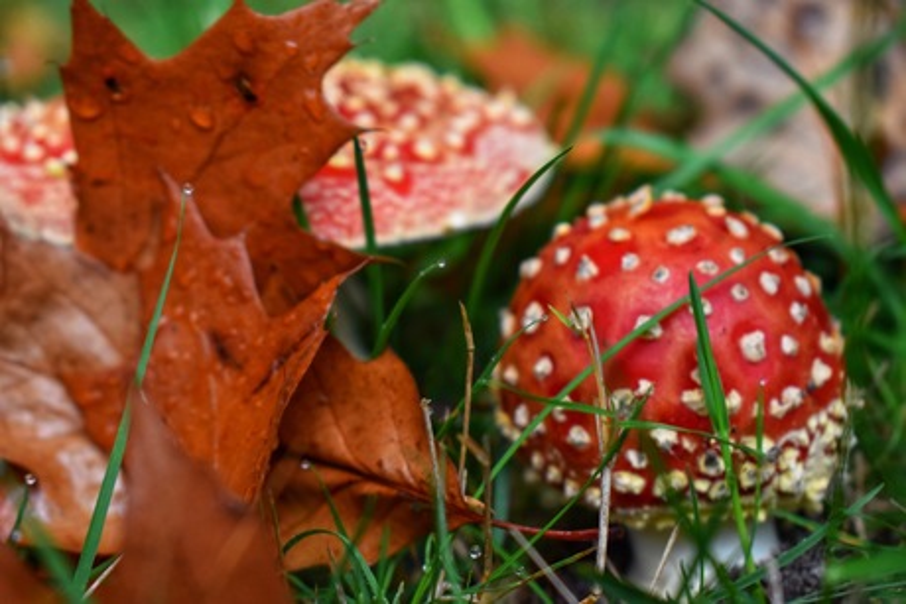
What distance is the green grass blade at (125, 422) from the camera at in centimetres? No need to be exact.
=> 30 cm.
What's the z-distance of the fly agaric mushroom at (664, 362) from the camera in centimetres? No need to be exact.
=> 32 cm.
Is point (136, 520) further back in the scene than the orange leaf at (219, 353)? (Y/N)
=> N.
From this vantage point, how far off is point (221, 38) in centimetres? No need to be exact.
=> 34 cm.
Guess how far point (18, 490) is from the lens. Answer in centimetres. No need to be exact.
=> 31 cm.
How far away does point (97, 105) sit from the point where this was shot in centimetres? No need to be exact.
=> 35 cm.
